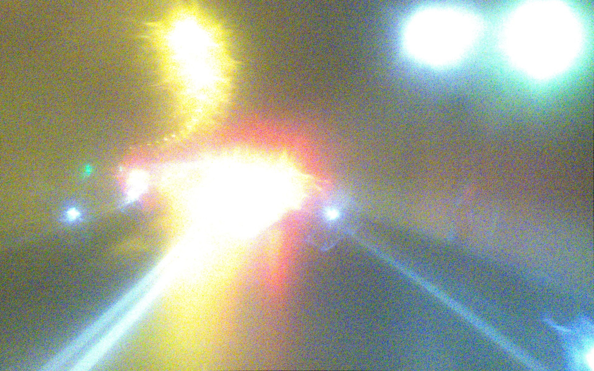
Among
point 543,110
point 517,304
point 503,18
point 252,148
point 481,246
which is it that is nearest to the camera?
point 517,304

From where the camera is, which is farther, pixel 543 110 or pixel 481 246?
pixel 481 246

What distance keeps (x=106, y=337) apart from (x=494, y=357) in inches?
133

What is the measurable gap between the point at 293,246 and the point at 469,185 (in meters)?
9.76

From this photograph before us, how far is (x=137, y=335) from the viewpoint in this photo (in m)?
9.96

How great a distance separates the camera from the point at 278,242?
96.4ft

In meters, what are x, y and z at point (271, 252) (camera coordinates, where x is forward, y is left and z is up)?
(29.42, 0.66, -1.95)

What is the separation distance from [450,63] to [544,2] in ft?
21.0

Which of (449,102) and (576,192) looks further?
(449,102)

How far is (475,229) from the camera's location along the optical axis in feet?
60.2

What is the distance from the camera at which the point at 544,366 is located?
26.8 ft

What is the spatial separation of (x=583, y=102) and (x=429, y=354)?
5.44 m

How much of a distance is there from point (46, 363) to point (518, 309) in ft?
15.5

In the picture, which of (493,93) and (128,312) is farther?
(493,93)

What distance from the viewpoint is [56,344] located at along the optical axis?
8.33 m

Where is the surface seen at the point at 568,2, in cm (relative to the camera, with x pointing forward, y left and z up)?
(1298, -335, 219)

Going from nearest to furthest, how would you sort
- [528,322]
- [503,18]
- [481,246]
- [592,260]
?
[528,322], [592,260], [503,18], [481,246]

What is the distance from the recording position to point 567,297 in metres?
11.9

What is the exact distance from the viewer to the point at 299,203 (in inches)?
1163

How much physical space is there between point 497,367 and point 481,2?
995 centimetres

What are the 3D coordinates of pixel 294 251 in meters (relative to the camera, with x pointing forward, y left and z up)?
(29.47, 0.03, -1.92)

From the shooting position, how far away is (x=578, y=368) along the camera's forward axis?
7.85m

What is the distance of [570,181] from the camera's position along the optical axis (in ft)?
42.9
